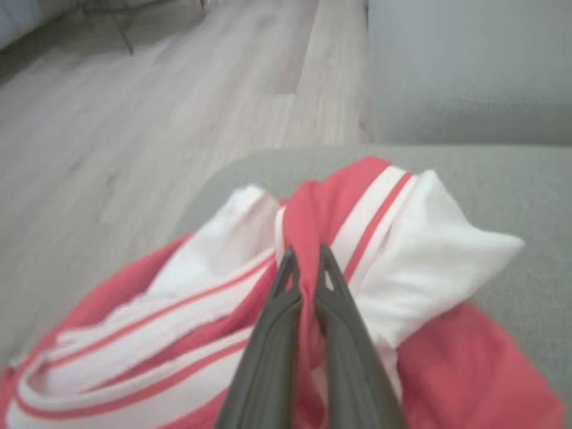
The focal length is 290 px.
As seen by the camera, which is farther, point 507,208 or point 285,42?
point 285,42

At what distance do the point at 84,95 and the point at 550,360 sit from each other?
1.607 metres

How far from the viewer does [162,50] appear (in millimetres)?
1480

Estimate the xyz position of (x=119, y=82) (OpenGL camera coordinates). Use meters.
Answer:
(-0.714, 0.567, -1.310)

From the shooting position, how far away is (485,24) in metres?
0.440

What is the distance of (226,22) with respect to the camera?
5.340ft

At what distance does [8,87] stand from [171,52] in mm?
800

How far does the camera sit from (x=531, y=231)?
180mm

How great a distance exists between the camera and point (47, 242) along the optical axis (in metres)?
0.765

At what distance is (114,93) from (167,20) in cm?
82.4

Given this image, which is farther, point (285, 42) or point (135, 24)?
point (135, 24)

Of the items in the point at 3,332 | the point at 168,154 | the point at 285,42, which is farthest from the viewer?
the point at 285,42

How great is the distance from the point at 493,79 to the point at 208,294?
44.4 centimetres

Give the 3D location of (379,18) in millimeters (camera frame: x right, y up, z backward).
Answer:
(247, 521, -767)

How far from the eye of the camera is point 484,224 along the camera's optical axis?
0.190m

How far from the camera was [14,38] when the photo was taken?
1484 mm

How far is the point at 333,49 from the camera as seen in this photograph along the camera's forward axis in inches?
50.47
